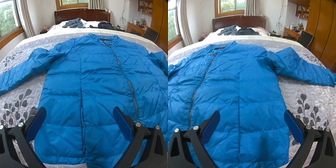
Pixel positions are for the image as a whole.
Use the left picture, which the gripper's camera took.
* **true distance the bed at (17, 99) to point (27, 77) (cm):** 8
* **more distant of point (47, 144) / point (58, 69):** point (58, 69)
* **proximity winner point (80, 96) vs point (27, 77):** point (80, 96)
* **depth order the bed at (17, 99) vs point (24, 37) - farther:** point (24, 37)
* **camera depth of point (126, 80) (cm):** 20
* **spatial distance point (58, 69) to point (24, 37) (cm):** 211
